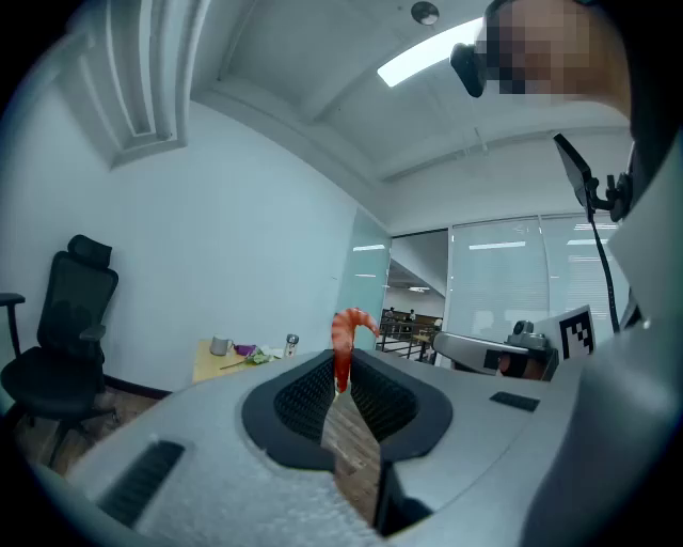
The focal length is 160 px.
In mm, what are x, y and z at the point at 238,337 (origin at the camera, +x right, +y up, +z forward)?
(-831, -529, 1119)

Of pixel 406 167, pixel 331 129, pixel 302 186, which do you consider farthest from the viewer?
pixel 406 167

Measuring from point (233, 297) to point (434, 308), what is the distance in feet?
14.24

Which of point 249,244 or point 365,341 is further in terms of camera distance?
point 365,341

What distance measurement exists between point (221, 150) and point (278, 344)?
1.80 meters

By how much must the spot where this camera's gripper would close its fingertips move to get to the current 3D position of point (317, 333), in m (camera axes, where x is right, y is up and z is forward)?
(-0.260, -0.601, 1.507)

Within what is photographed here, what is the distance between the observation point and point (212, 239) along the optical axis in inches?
39.93

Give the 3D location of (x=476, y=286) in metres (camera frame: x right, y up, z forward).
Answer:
(1.472, -0.165, 1.449)

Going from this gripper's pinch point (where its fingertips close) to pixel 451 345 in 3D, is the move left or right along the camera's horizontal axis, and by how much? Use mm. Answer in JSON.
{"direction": "right", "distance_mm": 111}

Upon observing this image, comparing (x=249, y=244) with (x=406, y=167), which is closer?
(x=249, y=244)

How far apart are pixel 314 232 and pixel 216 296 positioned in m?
1.07

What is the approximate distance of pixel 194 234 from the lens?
0.92 metres

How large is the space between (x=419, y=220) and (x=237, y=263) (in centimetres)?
234.2

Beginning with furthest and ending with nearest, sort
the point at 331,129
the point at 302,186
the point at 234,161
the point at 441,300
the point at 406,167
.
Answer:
the point at 441,300 → the point at 406,167 → the point at 331,129 → the point at 302,186 → the point at 234,161

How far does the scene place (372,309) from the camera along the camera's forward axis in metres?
2.13

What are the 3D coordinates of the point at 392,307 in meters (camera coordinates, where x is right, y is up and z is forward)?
(1.293, -0.904, 3.942)

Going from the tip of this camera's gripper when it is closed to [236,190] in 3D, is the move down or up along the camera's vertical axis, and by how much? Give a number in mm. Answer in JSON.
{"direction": "up", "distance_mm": 725}

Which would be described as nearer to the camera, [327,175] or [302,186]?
[302,186]

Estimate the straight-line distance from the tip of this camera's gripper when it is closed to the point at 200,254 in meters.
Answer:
1.35

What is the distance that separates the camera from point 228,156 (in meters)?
1.03

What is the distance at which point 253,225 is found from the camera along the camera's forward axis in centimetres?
122.0

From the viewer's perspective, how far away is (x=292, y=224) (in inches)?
57.42

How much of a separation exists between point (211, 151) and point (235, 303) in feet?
4.27

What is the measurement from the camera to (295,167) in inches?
57.34

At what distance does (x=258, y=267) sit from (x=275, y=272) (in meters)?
0.16

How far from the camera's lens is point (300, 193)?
150.7cm

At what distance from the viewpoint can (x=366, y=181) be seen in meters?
2.41
